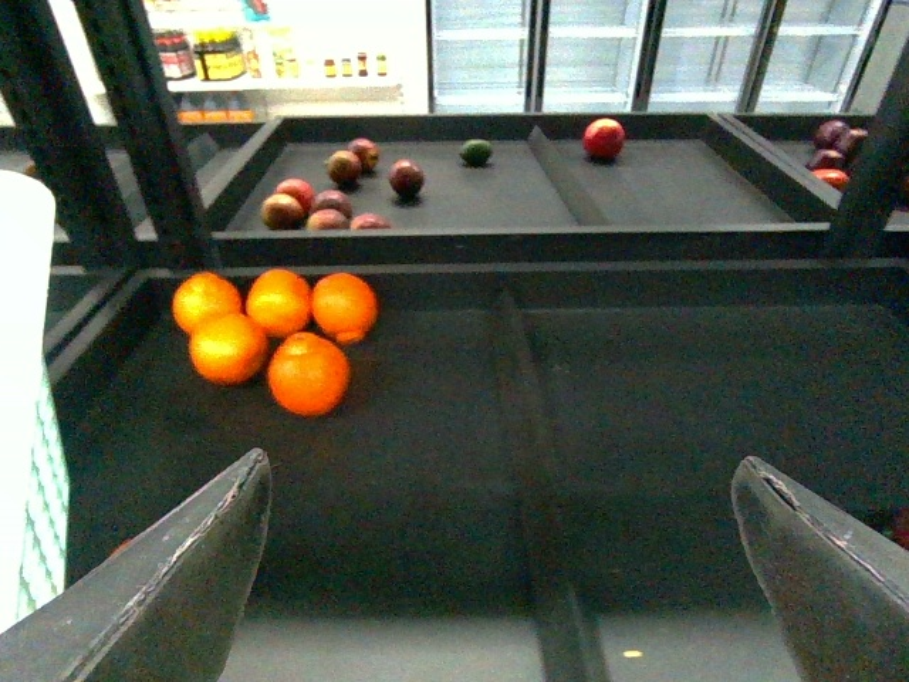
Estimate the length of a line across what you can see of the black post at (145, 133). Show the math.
Actual size ~ 7.3 cm
Edge pixels: (124, 141), (178, 122)
Size in the image = sqrt((178 - 124)**2 + (141 - 122)**2) = 57 px
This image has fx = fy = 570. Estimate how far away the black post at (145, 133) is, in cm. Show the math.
Depth = focal length * actual size / size in the image = 570 * 7.3 / 57 = 73.0 cm
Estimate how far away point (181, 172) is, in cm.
78.4
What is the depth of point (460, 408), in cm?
69.1
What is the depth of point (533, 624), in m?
0.474
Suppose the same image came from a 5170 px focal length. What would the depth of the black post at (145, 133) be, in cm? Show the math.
Depth = focal length * actual size / size in the image = 5170 * 7.3 / 57 = 662.1 cm
